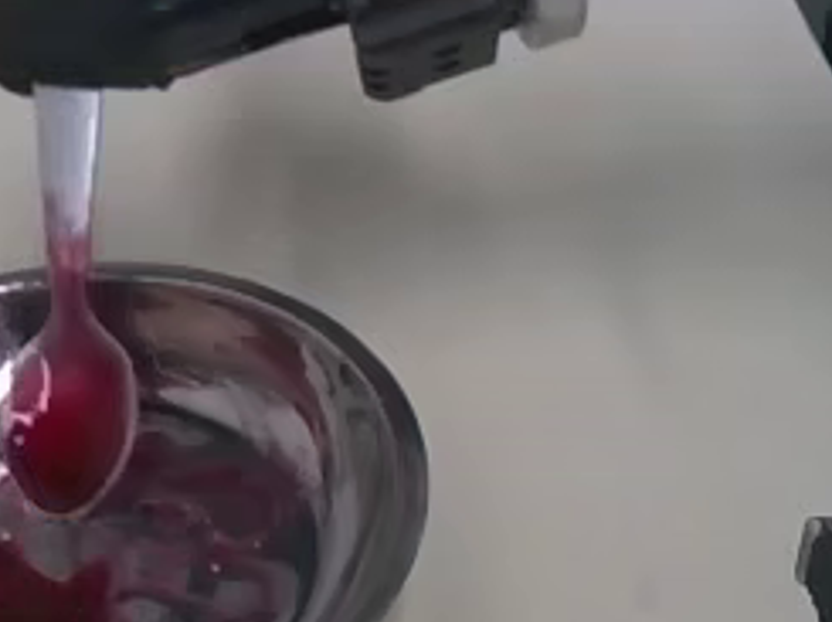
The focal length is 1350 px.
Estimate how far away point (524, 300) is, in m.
0.308
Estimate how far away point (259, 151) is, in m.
0.368
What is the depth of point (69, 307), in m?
0.254
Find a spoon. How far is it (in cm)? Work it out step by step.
Pixel: (62, 324)
Opposite edges: (71, 90), (71, 514)
Size in pixels = 514 - 90 = 424 px
Real size: about 8.0 cm
Depth = focal length * real size / size in pixels = 1350 * 8.0 / 424 = 25.5 cm
